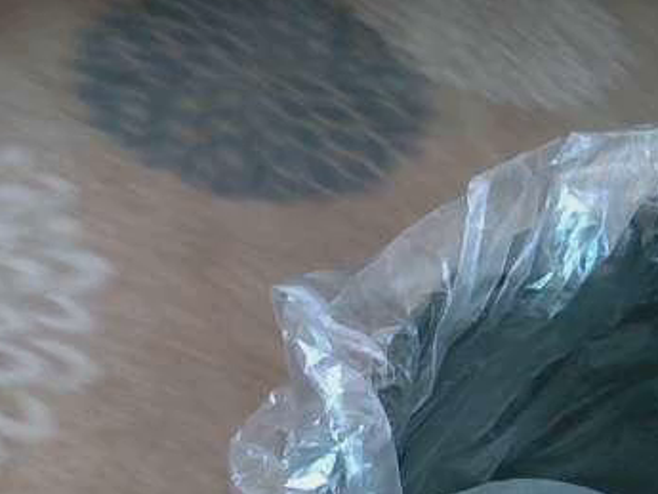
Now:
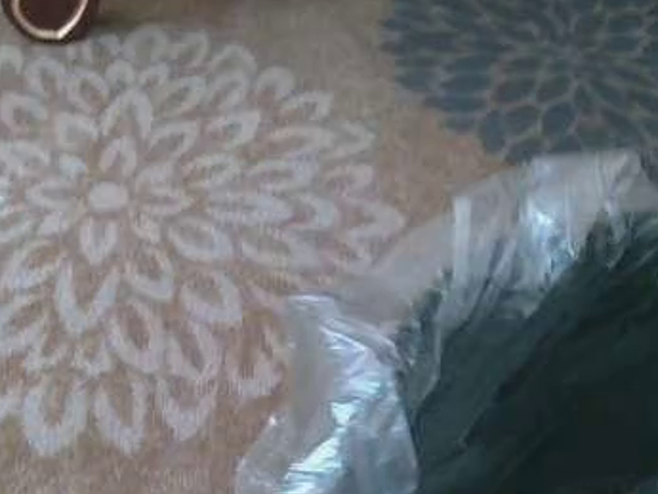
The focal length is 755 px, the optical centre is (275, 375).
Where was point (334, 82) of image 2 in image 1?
[28, 135]
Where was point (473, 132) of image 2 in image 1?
[176, 168]
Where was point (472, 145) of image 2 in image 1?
[175, 182]
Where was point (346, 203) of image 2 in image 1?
[53, 260]
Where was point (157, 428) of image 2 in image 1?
out of view
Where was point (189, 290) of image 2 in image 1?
out of view
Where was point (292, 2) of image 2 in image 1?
out of view
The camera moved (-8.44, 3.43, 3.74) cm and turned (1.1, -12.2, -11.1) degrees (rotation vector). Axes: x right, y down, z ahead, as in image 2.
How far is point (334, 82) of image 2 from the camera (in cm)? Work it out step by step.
Same point in image 1: (28, 135)
Lens distortion: small
With the camera's turn undone = (28, 135) rotated by (-1.1, 12.2, 11.1) degrees = (243, 134)
Parallax in x = 243 − 334 = -91 px
Pixels from centre = 243 − 275 = -32 px
Depth = (focal length × move right − pixels from centre × move ahead) / parallax = (755 × (-8.44) − (-32) × 3.74) / (-91) = (-6372.2 − (-119.68)) / (-91) = -6252.52 / (-91) = 68.7 cm
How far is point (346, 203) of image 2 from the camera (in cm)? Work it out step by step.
Same point in image 1: (53, 260)
Lens distortion: small
With the camera's turn undone = (53, 260) rotated by (-1.1, 12.2, 11.1) degrees = (243, 255)
Parallax in x = 243 − 346 = -103 px
Pixels from centre = 243 − 275 = -32 px
Depth = (focal length × move right − pixels from centre × move ahead) / parallax = (755 × (-8.44) − (-32) × 3.74) / (-103) = (-6372.2 − (-119.68)) / (-103) = -6252.52 / (-103) = 60.7 cm
